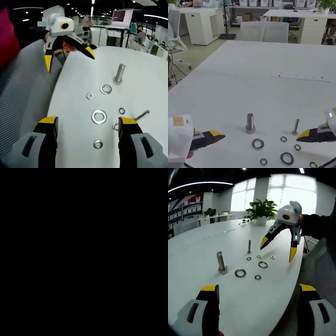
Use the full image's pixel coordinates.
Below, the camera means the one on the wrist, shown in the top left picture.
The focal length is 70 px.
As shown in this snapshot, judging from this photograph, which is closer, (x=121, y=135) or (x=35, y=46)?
(x=121, y=135)

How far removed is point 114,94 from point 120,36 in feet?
6.783

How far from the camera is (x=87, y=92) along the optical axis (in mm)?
213

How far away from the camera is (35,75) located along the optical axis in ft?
0.641

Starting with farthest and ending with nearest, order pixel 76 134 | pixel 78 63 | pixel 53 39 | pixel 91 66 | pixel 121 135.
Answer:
pixel 78 63
pixel 91 66
pixel 53 39
pixel 76 134
pixel 121 135

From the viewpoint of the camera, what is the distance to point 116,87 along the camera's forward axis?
0.719 feet

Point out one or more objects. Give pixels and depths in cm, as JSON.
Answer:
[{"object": "large washer", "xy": [99, 117], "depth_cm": 16.0}]

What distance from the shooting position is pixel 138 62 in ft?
1.110

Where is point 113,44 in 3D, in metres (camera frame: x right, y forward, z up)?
(0.831, 1.798, 1.146)

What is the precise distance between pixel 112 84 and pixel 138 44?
2.199m

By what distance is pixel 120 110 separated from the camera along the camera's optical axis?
16.6cm

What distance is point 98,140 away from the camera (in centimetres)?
12.1

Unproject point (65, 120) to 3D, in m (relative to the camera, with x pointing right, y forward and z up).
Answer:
(-0.045, 0.158, -0.087)

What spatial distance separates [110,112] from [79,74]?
17.3 cm

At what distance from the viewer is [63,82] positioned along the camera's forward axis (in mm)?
246

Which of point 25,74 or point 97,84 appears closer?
point 25,74

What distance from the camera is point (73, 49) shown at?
25.5cm

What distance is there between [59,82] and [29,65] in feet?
0.393
